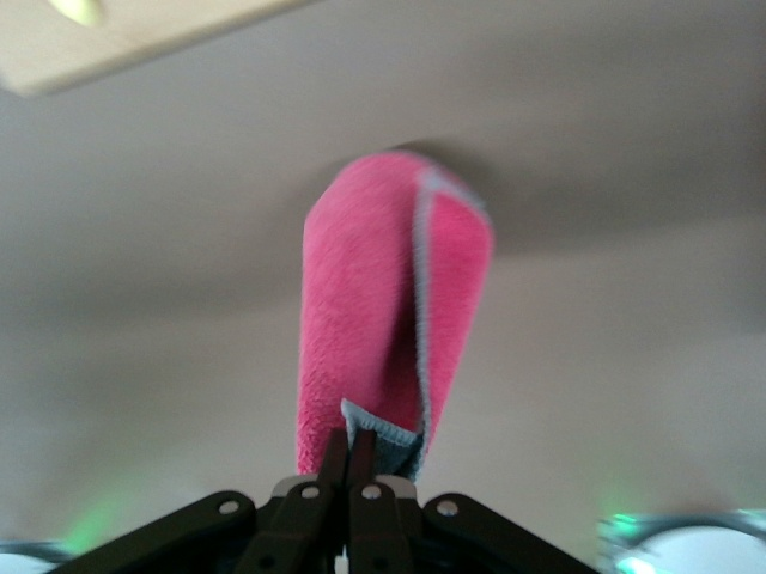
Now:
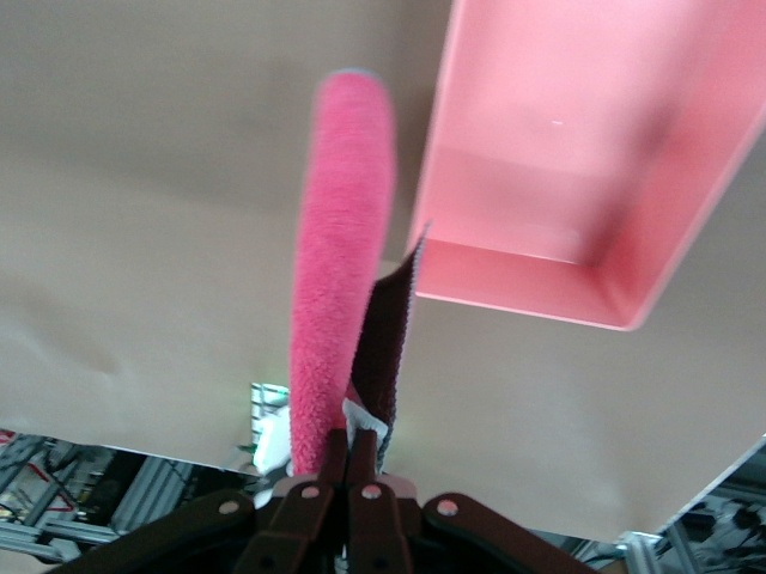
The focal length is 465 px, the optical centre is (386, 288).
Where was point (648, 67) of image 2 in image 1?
out of view
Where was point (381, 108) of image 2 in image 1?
moved
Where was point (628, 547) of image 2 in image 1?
out of view
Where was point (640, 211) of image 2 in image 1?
out of view
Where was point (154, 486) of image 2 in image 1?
out of view
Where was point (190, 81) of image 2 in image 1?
[527, 195]
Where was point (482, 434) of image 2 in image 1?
out of view
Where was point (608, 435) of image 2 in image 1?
out of view
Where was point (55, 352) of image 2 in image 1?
hidden
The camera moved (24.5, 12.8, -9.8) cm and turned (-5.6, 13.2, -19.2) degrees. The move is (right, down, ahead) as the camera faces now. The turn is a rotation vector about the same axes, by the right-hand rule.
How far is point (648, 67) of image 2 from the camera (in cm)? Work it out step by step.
Match in image 1: out of view, so can't triangulate
Depth by eye ≈ 41.1 cm
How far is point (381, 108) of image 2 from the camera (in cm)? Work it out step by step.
Match in image 1: it moved, so can't triangulate
Depth by eye ≈ 19.9 cm
